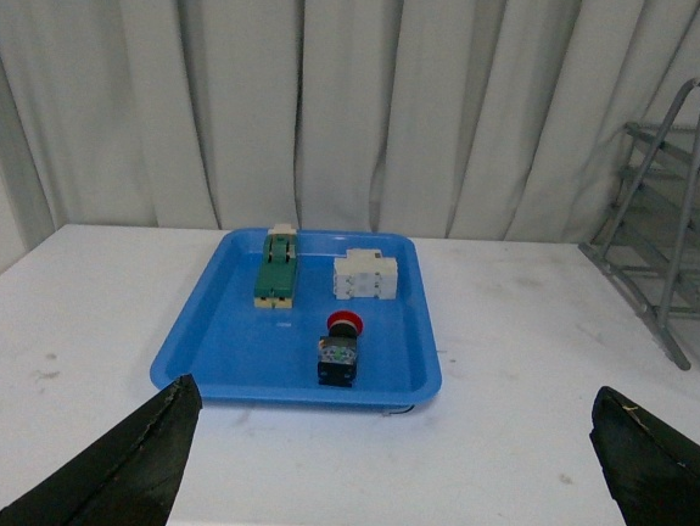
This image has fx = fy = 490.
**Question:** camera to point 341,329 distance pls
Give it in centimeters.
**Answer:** approximately 48.8 centimeters

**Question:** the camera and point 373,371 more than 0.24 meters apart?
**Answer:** yes

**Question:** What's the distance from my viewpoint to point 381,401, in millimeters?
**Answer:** approximately 406 millimeters

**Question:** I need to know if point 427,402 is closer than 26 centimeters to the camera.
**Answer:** no

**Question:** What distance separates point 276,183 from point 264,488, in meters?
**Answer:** approximately 0.442 meters

